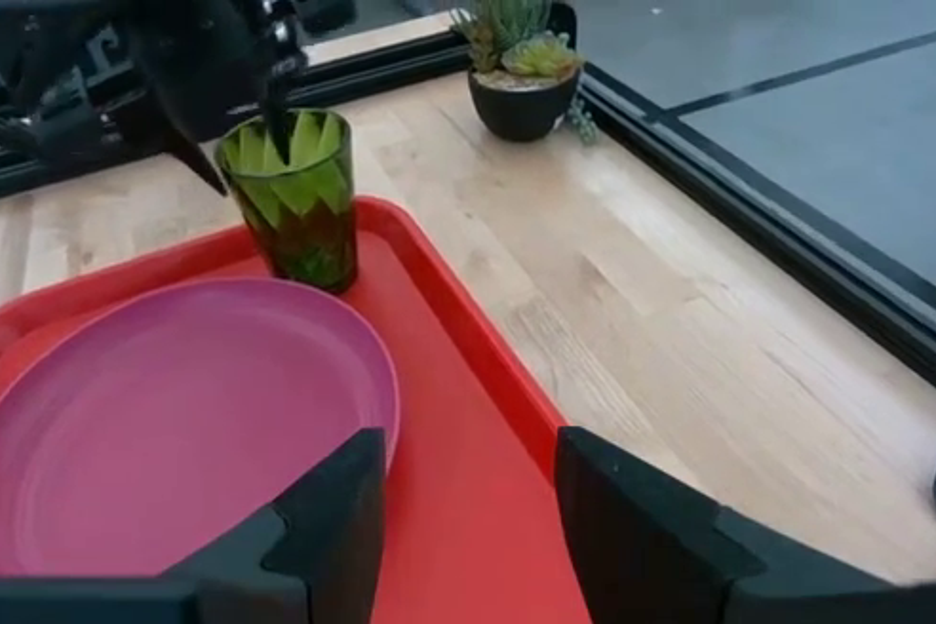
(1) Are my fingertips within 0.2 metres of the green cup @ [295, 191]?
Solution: No.
